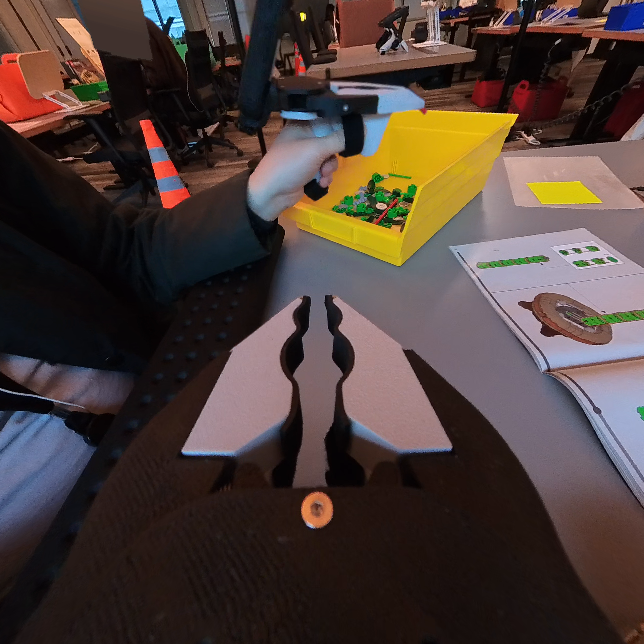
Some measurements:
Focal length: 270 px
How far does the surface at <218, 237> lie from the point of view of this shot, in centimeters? It's roughly 33.0 cm from the lens.
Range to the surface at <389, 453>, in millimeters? About 64 mm.
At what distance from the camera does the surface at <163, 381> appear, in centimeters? That's 23.5 cm.
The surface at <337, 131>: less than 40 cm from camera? Yes.
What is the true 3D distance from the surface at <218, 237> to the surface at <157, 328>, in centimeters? About 14.9 cm.
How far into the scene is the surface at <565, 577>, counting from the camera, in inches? It's about 1.8 in away.
